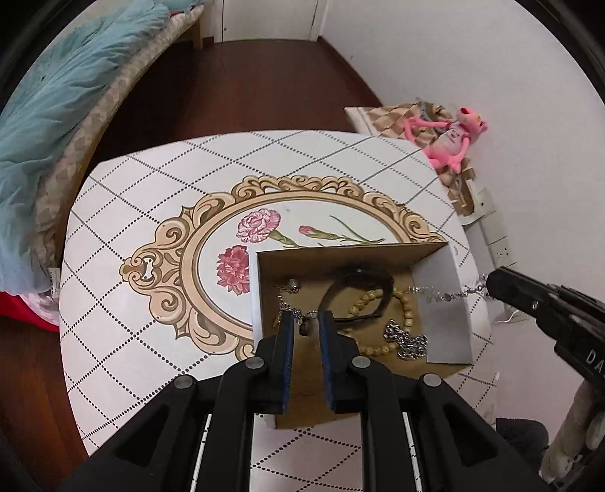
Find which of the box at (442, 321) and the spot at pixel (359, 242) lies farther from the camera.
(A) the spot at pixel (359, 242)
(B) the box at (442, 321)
A
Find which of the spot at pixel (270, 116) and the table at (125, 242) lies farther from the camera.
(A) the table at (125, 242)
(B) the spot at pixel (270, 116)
B
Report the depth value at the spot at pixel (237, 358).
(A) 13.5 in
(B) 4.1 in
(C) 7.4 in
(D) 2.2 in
C
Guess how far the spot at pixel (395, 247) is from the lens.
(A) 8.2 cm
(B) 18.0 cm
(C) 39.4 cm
B
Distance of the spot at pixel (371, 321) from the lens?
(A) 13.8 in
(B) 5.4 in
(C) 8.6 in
C
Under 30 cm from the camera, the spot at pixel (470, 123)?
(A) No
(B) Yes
A
